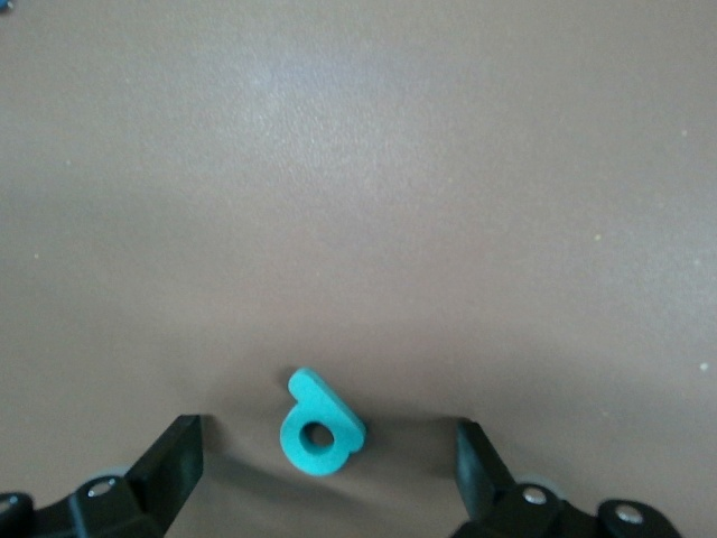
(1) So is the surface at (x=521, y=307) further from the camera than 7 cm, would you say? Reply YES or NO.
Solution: YES
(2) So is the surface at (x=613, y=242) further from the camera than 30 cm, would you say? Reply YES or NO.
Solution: NO
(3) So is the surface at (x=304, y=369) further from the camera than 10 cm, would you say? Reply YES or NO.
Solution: YES
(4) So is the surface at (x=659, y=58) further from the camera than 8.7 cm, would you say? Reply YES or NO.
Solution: YES
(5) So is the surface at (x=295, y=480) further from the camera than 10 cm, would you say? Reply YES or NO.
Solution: YES
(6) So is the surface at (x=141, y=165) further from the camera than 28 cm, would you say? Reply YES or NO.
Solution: NO
